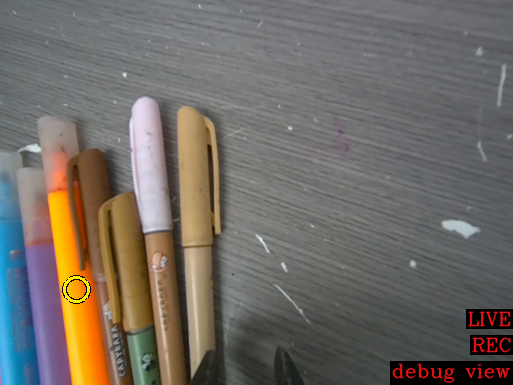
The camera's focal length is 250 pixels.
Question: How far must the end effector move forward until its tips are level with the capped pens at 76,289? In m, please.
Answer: ~0.024 m.

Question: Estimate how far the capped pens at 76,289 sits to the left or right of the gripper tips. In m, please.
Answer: Left 0.075 m.

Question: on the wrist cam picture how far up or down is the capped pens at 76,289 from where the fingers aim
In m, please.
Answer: Up 0.014 m.

